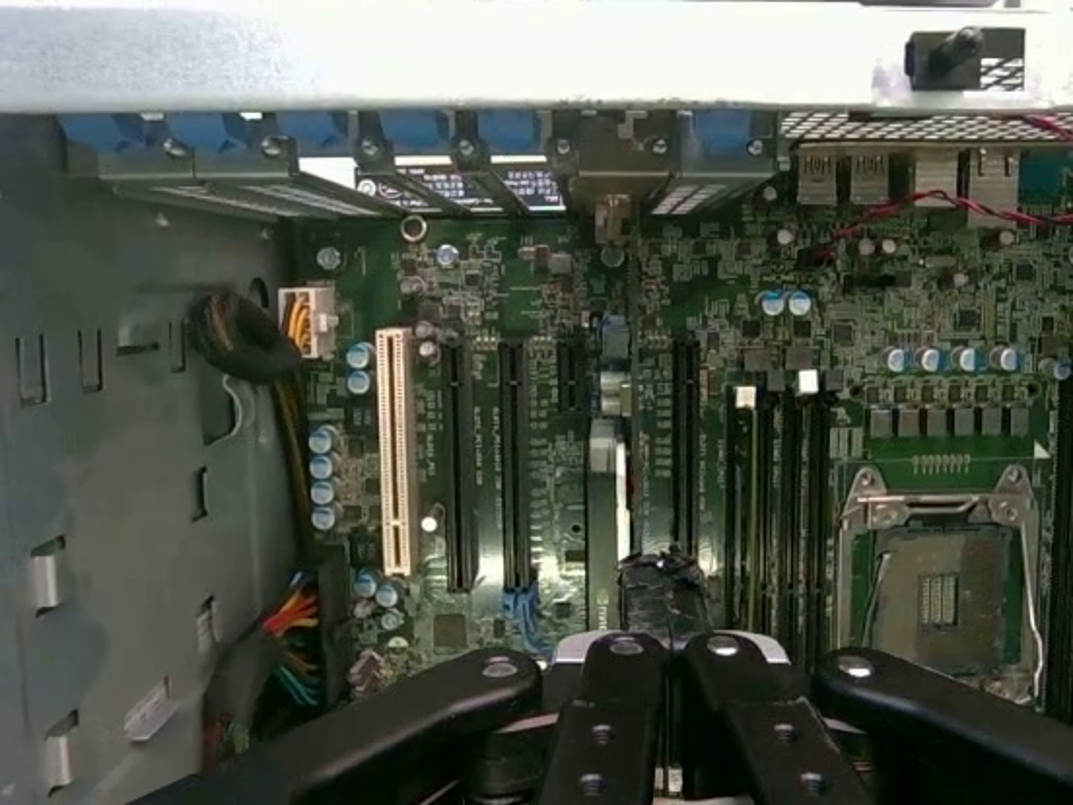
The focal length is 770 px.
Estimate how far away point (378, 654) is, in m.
0.281
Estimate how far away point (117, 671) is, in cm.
17.8
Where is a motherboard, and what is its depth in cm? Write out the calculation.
Pixel: (784, 391)
Endpoints: (310, 421), (1059, 427)
Apparent span = sqrt((1059 - 310)**2 + (427 - 421)**2) = 749 px
True span ~ 27.4 cm
Depth = focal length * true span / apparent span = 770 * 27.4 / 749 = 28.2 cm
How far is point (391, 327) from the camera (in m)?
0.271
